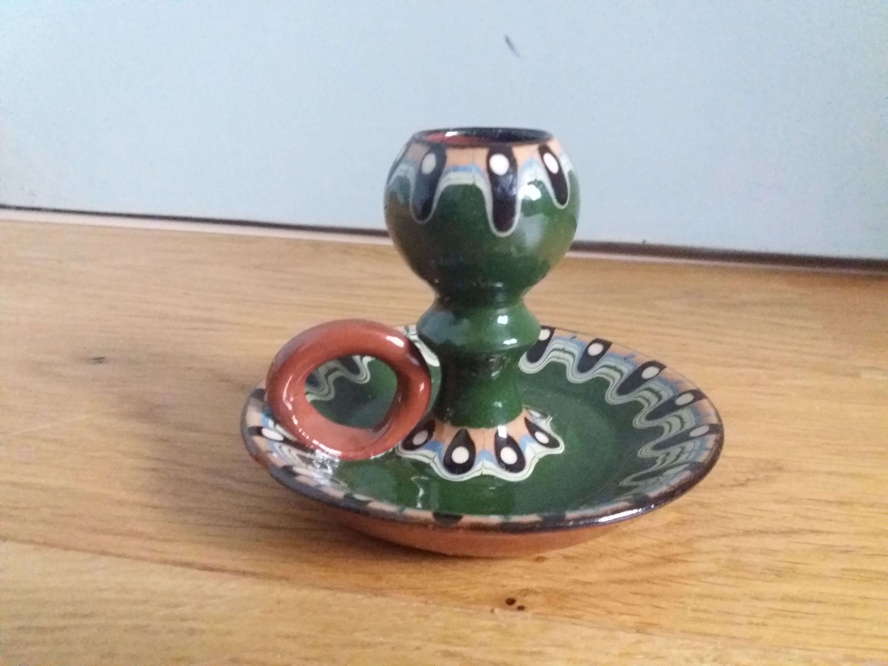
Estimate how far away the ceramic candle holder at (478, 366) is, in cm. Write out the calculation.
Opposite edges: (242, 418), (721, 418)
Actual size: about 11.7 cm
Apparent size = 721 - 242 = 479 px
Focal length: about 720 px
Depth = focal length * actual size / apparent size = 720 * 11.7 / 479 = 17.6 cm
